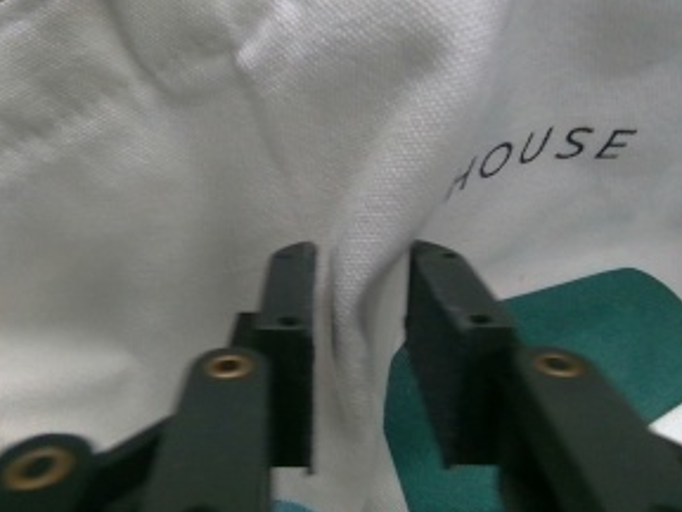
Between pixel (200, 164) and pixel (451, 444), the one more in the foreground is pixel (451, 444).
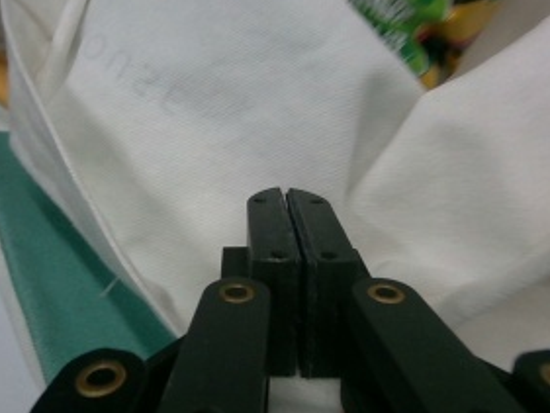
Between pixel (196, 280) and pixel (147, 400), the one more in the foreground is pixel (147, 400).
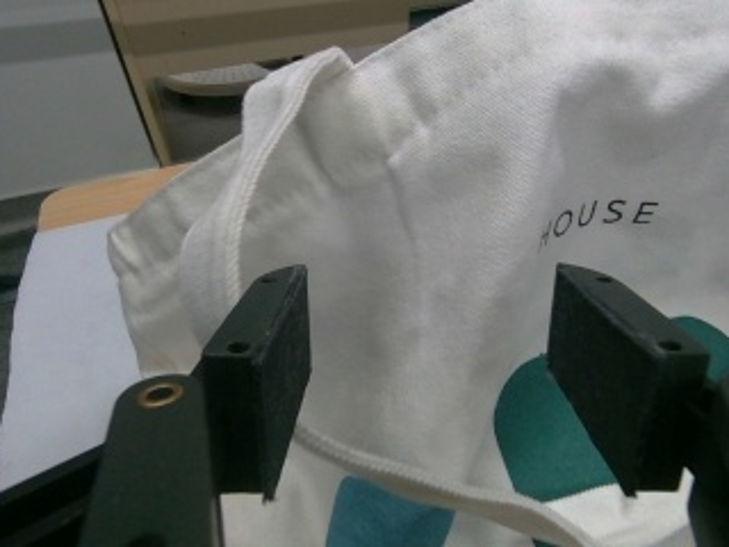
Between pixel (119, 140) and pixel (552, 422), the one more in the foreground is pixel (552, 422).
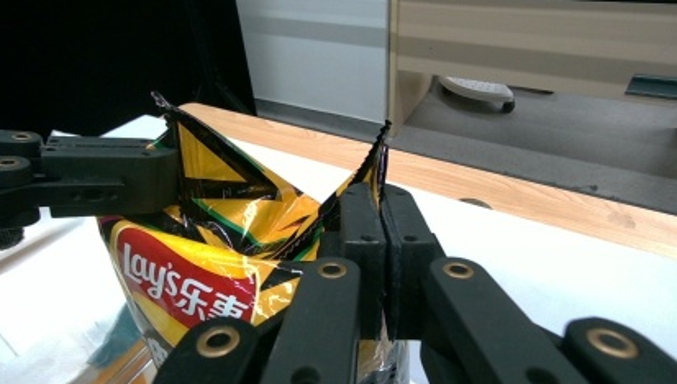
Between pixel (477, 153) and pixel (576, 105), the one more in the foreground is pixel (477, 153).
